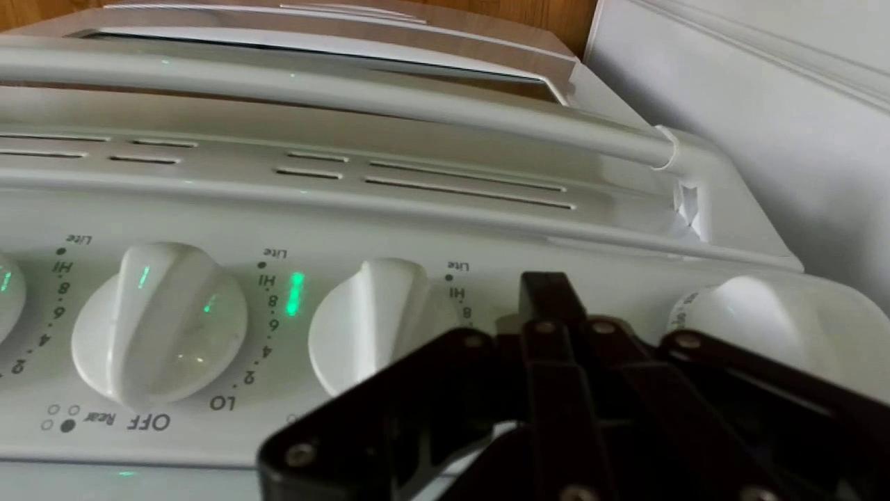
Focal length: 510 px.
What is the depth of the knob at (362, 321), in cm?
16.1
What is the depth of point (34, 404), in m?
0.155
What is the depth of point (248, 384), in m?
0.166
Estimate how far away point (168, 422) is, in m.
0.157
